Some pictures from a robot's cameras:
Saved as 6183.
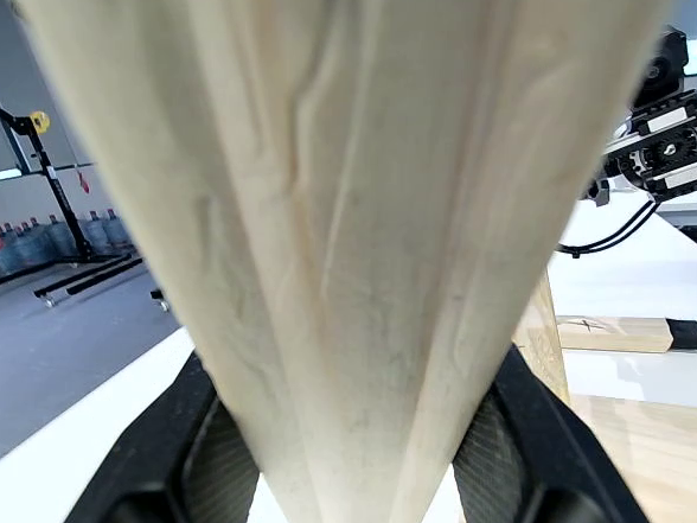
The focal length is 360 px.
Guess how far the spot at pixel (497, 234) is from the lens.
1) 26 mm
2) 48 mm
2
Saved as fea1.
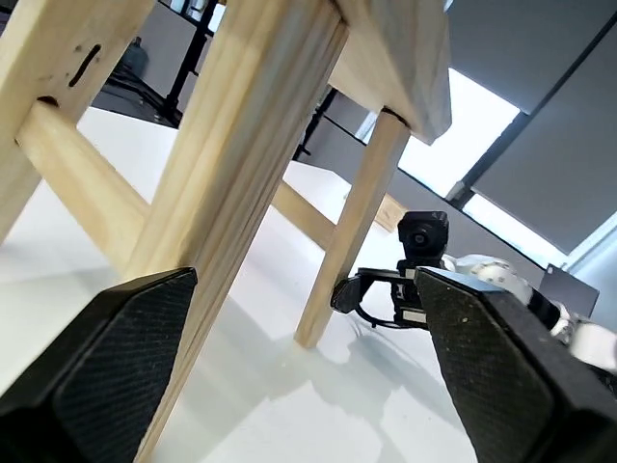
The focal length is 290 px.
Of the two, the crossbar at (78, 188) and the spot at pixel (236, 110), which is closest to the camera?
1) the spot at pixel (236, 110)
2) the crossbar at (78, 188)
1
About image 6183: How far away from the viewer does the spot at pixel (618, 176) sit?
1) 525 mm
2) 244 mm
2
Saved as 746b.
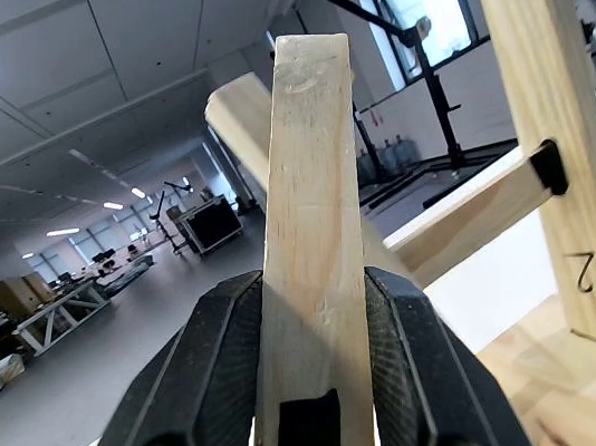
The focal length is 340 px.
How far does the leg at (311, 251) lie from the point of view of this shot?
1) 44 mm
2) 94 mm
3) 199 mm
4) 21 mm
2
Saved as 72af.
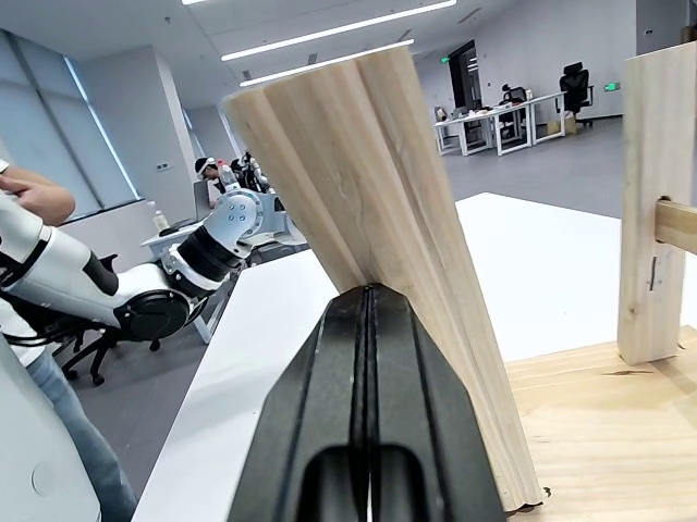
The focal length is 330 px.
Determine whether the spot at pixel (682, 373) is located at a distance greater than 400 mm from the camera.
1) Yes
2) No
2
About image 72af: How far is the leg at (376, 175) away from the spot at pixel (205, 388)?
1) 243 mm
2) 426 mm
2
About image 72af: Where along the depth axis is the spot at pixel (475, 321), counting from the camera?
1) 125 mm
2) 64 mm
1
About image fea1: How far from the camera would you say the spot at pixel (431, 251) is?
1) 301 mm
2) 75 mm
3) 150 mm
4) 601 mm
1
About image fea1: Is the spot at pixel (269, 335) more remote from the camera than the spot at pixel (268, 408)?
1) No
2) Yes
2
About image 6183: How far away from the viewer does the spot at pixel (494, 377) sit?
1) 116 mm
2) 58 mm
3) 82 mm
2
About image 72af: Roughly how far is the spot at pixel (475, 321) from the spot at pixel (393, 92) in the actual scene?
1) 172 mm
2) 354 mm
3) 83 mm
3
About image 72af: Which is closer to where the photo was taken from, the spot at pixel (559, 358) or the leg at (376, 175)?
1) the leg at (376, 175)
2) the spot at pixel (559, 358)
1
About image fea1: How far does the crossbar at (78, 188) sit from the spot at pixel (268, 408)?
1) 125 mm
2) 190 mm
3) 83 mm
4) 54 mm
2
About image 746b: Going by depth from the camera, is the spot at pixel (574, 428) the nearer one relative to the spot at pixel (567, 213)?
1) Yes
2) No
1
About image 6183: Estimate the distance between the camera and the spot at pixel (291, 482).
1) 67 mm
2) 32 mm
1
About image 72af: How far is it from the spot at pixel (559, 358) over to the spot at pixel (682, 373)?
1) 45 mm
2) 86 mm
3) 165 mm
2
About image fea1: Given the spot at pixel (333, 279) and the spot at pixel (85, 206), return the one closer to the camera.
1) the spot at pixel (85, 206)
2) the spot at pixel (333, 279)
1
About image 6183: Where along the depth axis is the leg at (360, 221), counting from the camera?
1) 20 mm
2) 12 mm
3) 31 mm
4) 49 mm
4
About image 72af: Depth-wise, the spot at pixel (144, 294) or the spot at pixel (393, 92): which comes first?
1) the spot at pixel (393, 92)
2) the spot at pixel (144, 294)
1
